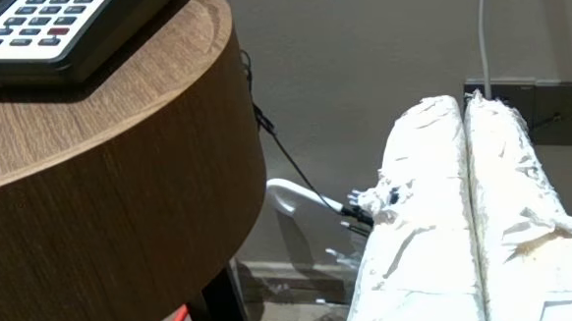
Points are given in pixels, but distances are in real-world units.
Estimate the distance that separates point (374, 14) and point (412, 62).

Straight line: 76mm.

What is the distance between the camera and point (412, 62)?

Roughly 764mm from the viewpoint.

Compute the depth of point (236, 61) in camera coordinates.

517mm from the camera.

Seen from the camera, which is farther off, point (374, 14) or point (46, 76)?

My answer is point (374, 14).

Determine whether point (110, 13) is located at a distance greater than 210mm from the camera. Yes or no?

Yes.

